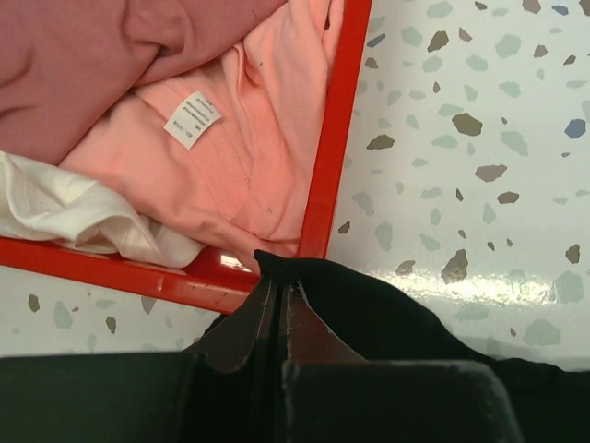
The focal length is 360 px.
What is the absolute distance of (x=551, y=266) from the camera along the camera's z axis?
22.6cm

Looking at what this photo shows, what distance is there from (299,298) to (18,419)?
3.45 inches

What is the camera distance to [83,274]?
18.0 centimetres

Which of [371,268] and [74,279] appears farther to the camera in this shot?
[371,268]

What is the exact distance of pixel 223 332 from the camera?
87mm

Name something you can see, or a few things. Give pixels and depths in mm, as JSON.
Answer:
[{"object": "red bin", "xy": [336, 138], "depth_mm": 179}, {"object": "white shirt", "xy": [64, 208], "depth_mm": 186}]

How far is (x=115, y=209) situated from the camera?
0.185 meters

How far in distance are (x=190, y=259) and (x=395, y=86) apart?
0.192 metres

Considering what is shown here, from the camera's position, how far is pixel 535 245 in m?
0.230

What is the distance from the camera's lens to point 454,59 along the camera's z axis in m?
0.264

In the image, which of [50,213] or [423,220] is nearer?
[50,213]

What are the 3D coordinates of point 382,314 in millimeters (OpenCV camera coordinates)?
(48, 53, 211)

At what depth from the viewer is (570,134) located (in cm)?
24.2

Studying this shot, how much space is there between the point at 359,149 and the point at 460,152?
0.070 m

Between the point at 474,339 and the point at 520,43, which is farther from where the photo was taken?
the point at 520,43

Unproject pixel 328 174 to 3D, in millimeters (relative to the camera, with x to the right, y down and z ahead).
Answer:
(14, -24, 176)

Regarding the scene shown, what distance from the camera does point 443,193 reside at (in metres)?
0.244

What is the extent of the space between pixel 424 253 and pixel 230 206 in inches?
5.17
